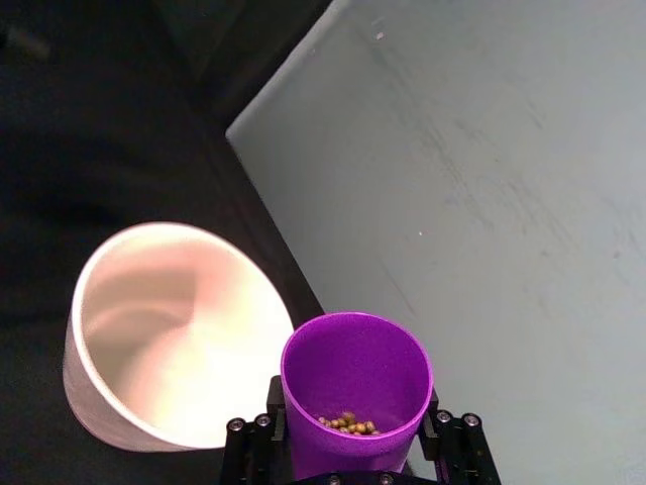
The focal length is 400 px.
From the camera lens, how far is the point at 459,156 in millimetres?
641

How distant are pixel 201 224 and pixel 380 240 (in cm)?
40.4

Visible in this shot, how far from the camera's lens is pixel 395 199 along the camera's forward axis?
0.707 m

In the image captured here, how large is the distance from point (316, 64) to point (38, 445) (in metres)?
0.742

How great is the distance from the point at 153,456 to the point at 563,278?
22.42 inches

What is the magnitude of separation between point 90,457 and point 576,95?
0.669 m

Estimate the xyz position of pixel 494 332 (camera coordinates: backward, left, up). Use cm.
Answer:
(-63.3, -27.5, -14.4)

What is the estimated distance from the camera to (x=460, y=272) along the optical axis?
65.5 centimetres

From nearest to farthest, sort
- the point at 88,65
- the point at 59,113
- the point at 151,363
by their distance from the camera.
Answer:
the point at 151,363 < the point at 59,113 < the point at 88,65

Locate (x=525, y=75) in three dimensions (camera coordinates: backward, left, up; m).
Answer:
(-0.581, -0.299, 0.247)

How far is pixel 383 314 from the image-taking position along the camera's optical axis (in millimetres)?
740

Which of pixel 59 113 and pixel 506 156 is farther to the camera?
pixel 506 156

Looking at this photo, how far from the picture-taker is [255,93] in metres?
0.881

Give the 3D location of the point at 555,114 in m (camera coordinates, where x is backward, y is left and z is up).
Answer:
(-0.564, -0.334, 0.184)

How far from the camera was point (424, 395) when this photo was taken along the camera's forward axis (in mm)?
134

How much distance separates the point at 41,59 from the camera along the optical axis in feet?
1.167

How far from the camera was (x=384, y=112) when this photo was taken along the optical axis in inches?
27.80

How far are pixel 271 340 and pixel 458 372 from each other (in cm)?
50.3

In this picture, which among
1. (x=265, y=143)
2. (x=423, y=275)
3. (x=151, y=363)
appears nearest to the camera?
(x=151, y=363)

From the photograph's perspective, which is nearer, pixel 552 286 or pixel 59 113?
pixel 59 113

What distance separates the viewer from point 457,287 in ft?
2.165

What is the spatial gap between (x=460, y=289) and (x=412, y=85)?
0.354m

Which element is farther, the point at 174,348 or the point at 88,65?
the point at 88,65
